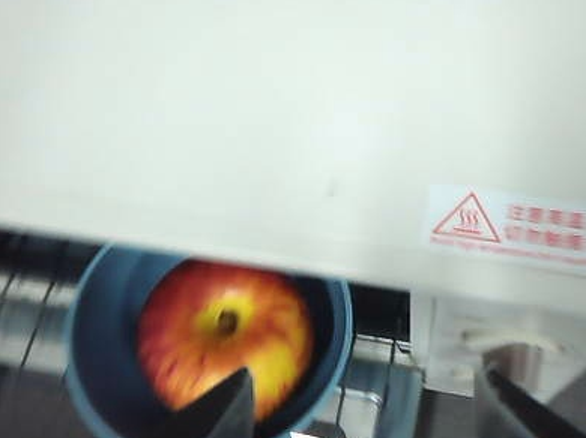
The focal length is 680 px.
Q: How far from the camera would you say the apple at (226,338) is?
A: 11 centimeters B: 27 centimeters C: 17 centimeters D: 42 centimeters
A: B
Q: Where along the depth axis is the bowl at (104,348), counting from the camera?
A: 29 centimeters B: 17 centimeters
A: A
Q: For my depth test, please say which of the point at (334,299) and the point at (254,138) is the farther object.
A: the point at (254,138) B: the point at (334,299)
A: B
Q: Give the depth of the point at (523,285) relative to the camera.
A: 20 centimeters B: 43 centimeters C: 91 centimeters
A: A
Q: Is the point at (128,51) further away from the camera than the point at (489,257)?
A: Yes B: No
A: A
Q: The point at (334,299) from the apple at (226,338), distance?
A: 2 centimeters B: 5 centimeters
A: B
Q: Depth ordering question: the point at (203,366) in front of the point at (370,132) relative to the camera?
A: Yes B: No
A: B
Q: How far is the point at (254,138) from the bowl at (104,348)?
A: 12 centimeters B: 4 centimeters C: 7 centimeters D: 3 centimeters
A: A
